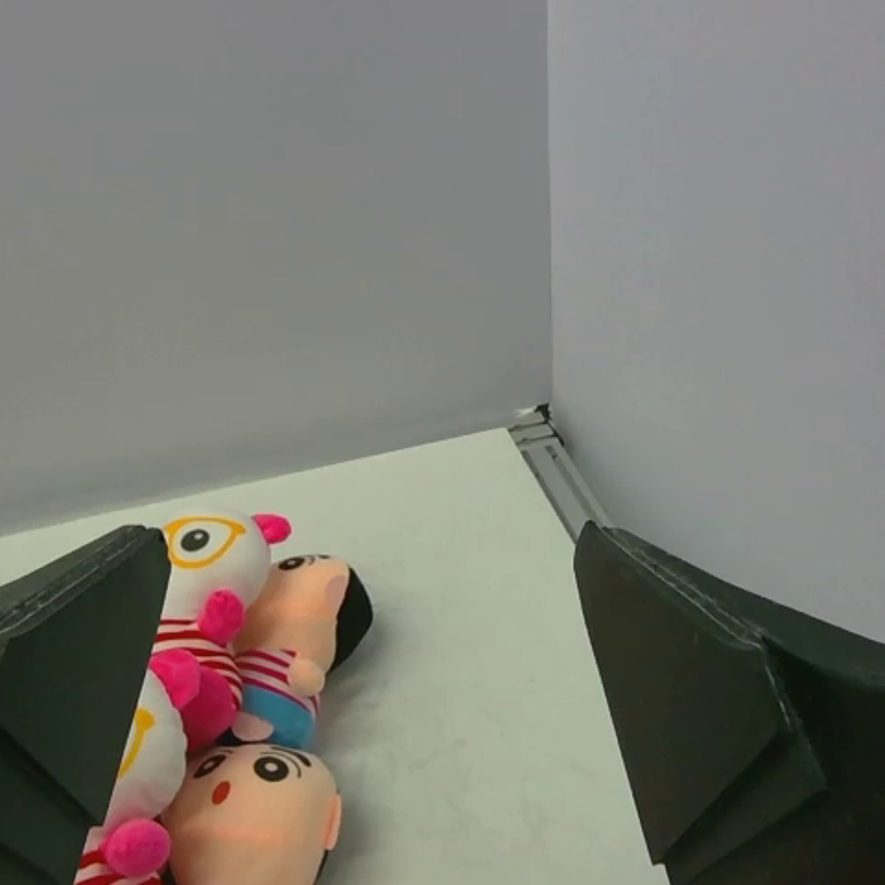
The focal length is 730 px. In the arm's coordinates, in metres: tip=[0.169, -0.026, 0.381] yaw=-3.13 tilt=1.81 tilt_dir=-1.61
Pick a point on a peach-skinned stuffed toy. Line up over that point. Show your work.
Peach-skinned stuffed toy: pixel (253, 819)
Where the gripper would land: below the image
Gap right in the image ≈ -0.116 m
Gap up in the image ≈ 0.097 m
Image right, in the arm's axes = (cos(yaw), sin(yaw)) = (cos(-3.13), sin(-3.13)) = (-1.000, -0.012)
Image up, in the arm's axes = (-sin(yaw), cos(yaw)) = (0.012, -1.000)
Move = gap right * image right + gap up * image up = -0.116 * (-1.000, -0.012) + 0.097 * (0.012, -1.000) = (0.117, -0.096) m
Target = tip + move = (0.169, -0.026) + (0.117, -0.096) = (0.286, -0.122) m
Distance to move = sqrt(0.117^2 + (-0.096)^2) = 0.151 m
Already lined up (within 0.02 m)? 0.151 >= 0.02, so no
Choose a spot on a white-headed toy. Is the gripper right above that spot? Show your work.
White-headed toy: pixel (220, 548)
Where the gripper would land: below the image
Gap right in the image ≈ -0.145 m
Gap up in the image ≈ 0.264 m
Image right, in the arm's axes = (cos(yaw), sin(yaw)) = (cos(-3.13), sin(-3.13)) = (-1.000, -0.012)
Image up, in the arm's axes = (-sin(yaw), cos(yaw)) = (0.012, -1.000)
Move = gap right * image right + gap up * image up = -0.145 * (-1.000, -0.012) + 0.264 * (0.012, -1.000) = (0.148, -0.262) m
Target = tip + move = (0.169, -0.026) + (0.148, -0.262) = (0.317, -0.288) m
Distance to move = sqrt(0.148^2 + (-0.262)^2) = 0.301 m
Lined up (within 0.02 m)? 0.301 >= 0.02, so no
